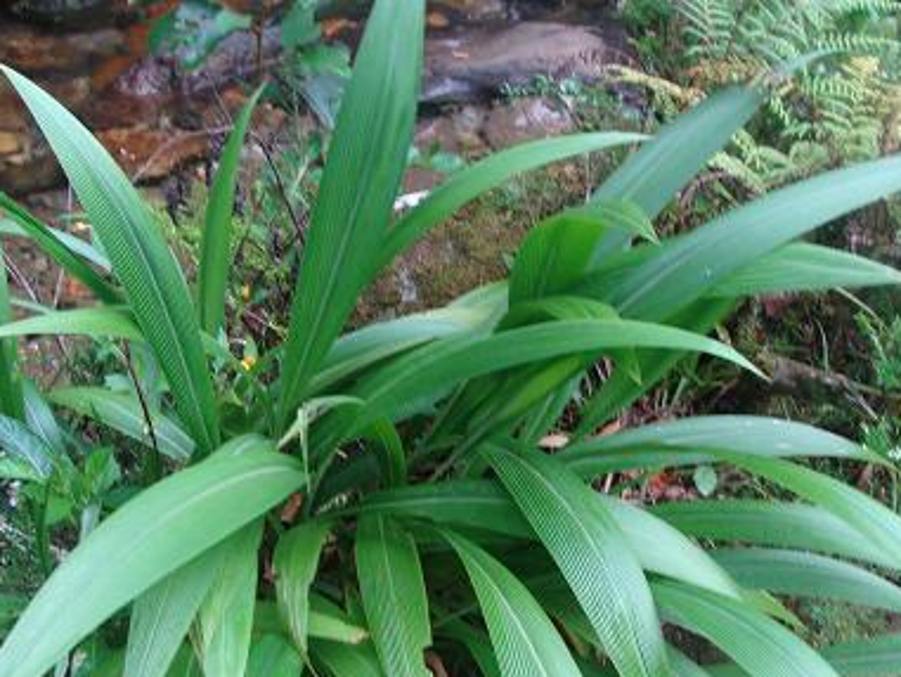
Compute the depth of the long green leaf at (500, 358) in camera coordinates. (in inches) 60.9 inches
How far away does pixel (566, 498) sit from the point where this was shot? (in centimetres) 155.8 centimetres
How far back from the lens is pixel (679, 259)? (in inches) 63.9 inches
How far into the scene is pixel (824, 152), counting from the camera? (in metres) 2.189 metres
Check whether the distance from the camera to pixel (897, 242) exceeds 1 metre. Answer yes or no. yes
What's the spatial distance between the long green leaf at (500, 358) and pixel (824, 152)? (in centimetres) 86.8 centimetres
